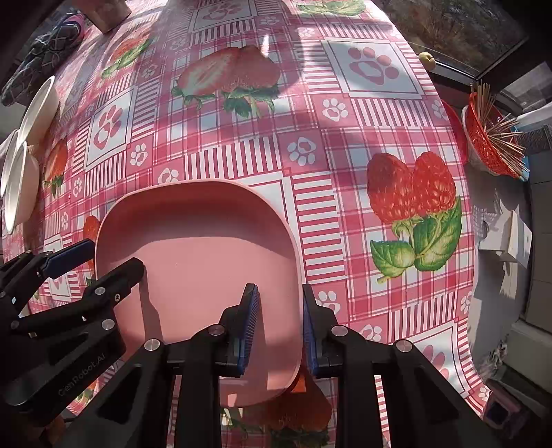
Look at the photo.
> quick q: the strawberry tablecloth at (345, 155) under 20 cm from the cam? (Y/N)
Y
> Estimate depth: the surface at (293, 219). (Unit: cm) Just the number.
15.0
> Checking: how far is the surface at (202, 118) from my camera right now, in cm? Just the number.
15.6
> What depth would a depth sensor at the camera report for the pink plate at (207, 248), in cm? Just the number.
14.5
